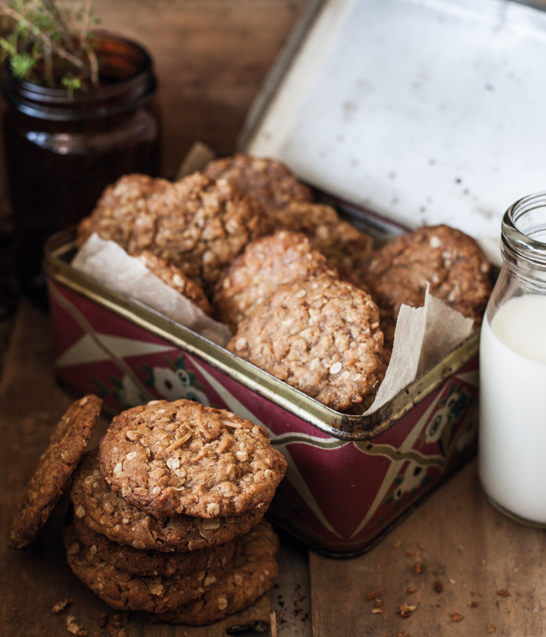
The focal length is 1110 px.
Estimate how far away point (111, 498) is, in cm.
43.7
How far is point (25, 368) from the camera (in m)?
0.59
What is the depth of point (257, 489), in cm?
41.9
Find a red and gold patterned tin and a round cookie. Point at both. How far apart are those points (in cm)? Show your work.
Red and gold patterned tin: at (303, 428), depth: about 44.9 cm
Round cookie: at (144, 524), depth: about 42.3 cm
Gap in the image plane: about 7.0 cm
Depth gap = 44.9 - 42.3 = 2.6 cm
Straight-line distance = sqrt(gap in the image plane^2 + depth gap^2) = sqrt(7.0^2 + 2.6^2) = 7.5 cm
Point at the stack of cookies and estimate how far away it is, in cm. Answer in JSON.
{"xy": [166, 509], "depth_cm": 41.5}
